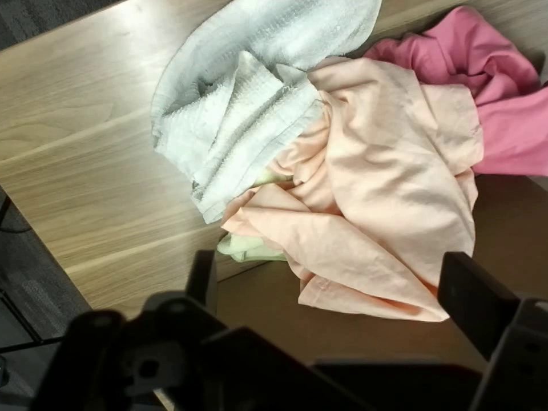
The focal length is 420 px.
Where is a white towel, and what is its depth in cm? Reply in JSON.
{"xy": [237, 97], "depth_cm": 41.0}
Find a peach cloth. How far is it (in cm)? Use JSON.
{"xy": [366, 217], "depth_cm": 41.6}
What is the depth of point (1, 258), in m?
1.478
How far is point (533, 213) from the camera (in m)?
0.443
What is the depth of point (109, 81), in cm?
46.4
